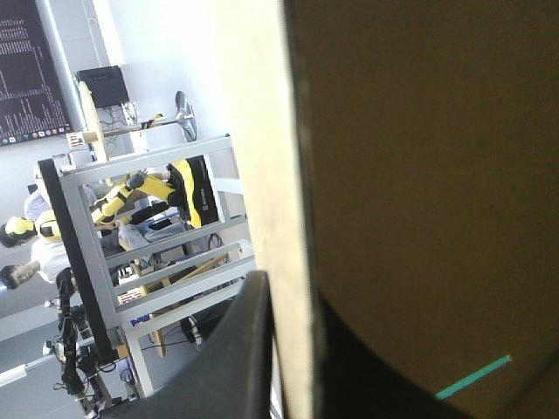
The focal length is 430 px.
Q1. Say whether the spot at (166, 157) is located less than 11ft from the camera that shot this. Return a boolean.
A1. true

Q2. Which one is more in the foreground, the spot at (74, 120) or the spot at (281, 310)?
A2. spot at (281, 310)

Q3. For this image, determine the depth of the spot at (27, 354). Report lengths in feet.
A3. 13

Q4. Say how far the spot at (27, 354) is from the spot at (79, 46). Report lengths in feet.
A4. 10

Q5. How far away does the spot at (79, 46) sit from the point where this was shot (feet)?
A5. 14

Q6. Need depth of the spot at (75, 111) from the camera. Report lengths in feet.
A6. 15

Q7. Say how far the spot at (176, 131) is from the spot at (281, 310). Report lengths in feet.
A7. 11

